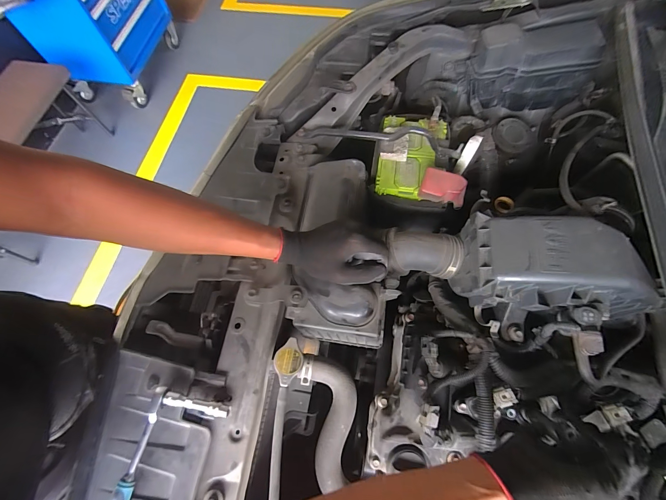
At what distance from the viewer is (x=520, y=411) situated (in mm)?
446

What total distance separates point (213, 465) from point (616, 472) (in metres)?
0.457

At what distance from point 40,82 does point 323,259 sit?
78.93 inches

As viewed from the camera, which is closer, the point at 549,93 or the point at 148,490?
the point at 148,490

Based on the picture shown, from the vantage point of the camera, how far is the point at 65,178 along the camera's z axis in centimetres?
26.2

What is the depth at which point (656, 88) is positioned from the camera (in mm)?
459

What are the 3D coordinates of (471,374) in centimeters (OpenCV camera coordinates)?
(18.4, 16.4, 39.9)

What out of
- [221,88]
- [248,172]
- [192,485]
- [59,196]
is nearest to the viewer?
[59,196]

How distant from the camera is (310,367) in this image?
50.4 cm

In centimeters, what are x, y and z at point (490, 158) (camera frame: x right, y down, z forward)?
(32.5, -18.8, 62.2)

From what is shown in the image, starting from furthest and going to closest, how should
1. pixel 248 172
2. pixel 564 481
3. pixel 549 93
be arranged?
pixel 549 93, pixel 248 172, pixel 564 481

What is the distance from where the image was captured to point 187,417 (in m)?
0.418

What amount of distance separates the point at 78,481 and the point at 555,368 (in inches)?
26.15

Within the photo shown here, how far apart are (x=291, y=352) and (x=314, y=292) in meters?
0.093

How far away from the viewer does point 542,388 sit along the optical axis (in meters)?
0.408

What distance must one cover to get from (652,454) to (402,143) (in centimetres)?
59.3

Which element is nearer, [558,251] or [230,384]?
[558,251]

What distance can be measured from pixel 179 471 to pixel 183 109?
2.030 m

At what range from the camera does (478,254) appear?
43.6cm

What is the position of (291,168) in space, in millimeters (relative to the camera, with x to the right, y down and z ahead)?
(-81, -159, 586)

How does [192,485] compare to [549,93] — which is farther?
[549,93]

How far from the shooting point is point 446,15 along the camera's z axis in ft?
2.064

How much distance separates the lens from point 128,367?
46.5cm
